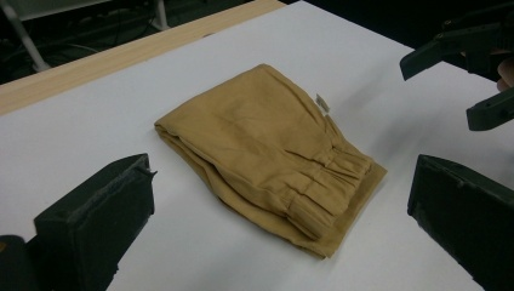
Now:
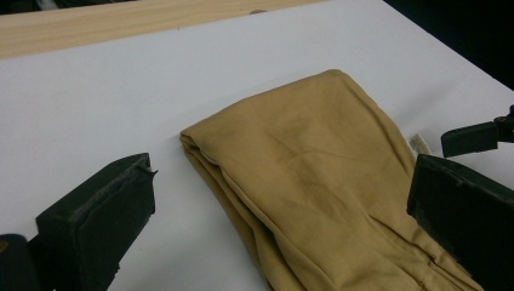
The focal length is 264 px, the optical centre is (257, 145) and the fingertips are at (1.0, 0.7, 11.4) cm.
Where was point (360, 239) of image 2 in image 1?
[275, 162]
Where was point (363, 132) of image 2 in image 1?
[282, 101]
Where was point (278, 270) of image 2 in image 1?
[221, 187]
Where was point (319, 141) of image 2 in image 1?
[250, 112]
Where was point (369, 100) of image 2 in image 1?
[285, 79]
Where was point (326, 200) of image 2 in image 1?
[253, 145]
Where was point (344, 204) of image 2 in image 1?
[265, 145]
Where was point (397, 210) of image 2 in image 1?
[304, 144]
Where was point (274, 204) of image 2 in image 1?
[214, 149]
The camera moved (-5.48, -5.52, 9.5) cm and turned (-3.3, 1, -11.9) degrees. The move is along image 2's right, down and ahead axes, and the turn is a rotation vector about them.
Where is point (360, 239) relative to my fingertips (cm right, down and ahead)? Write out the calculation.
Same point in image 1: (275, 162)
Lens distortion: small
Corrected for the turn = (275, 162) rotated by (3.3, -1, 11.9) degrees = (268, 150)
Shift in x = 268 - 360 = -92 px
Pixels from centre = 268 - 257 = 11 px
Depth = (focal length · move right - pixels from centre · move ahead) / shift = (264 · (-5.48) - 11 · 9.5) / (-92) = (-1446.72 - 104.5) / (-92) = -1551.22 / (-92) = 16.9 cm
Right of the camera = (x - centre x) · depth / focal length = (360 - 257) · 16.9 / 264 = 6.6 cm
Down from the camera = (y - centre y) · depth / focal length = (239 - 145) · 16.9 / 264 = 6.0 cm
From the fingertips = (right, down, depth) - fingertips = (6.6, 6.0, 16.9) - (1.0, 0.7, 11.4) = (5.6, 5.3, 5.5) cm
Would closing now pinch that exact spot? no
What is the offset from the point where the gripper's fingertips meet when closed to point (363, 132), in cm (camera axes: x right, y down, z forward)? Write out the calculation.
Same point in image 1: (282, 101)
Lens distortion: small
Corrected for the turn = (282, 101) rotated by (3.3, -1, 11.9) degrees = (288, 91)
Shift in x = 288 - 363 = -75 px
Pixels from centre = 288 - 257 = 31 px
Depth = (focal length · move right - pixels from centre · move ahead) / shift = (264 · (-5.48) - 31 · 9.5) / (-75) = (-1446.72 - 294.5) / (-75) = -1741.22 / (-75) = 23.2 cm
Right of the camera = (x - centre x) · depth / focal length = (363 - 257) · 23.2 / 264 = 9.3 cm
Down from the camera = (y - centre y) · depth / focal length = (132 - 145) · 23.2 / 264 = -1.1 cm
From the fingertips = (right, down, depth) - fingertips = (9.3, -1.1, 23.2) - (1.0, 0.7, 11.4) = (8.3, -1.8, 11.8) cm
Would closing now pinch that exact spot? no
